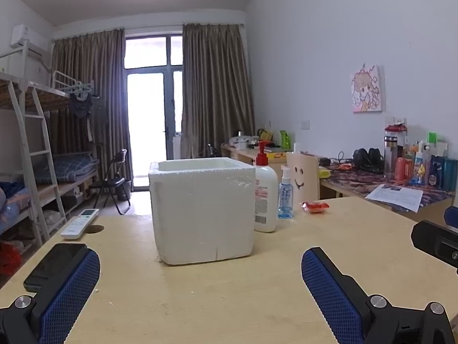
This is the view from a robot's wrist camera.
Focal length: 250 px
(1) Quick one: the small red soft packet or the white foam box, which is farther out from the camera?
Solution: small red soft packet
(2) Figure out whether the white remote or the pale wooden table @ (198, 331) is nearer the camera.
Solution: pale wooden table
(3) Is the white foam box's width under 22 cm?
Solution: Yep
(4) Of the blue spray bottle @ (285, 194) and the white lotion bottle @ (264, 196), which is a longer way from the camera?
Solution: blue spray bottle
